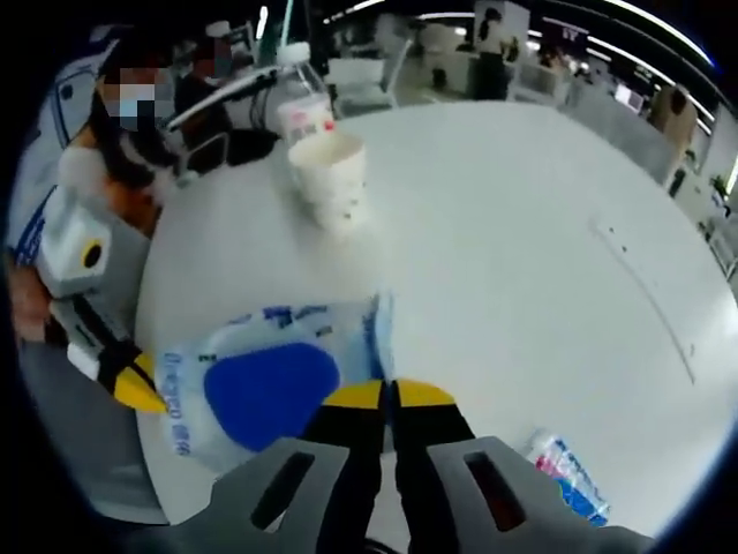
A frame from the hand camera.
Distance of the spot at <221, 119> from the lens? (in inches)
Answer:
The z-distance from the camera to the spot at <221, 119> is 49.9 inches.
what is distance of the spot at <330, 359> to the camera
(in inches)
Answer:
Relative to the camera, the spot at <330, 359> sits at a depth of 6.2 inches.
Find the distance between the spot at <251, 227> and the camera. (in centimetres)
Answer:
The spot at <251, 227> sits 25.4 centimetres from the camera.
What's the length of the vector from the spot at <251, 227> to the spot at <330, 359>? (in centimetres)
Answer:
The segment joining the spot at <251, 227> and the spot at <330, 359> has a length of 18.5 centimetres.
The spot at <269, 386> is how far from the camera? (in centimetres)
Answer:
Relative to the camera, the spot at <269, 386> sits at a depth of 14.3 centimetres.
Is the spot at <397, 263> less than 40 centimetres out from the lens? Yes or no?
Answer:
Yes.
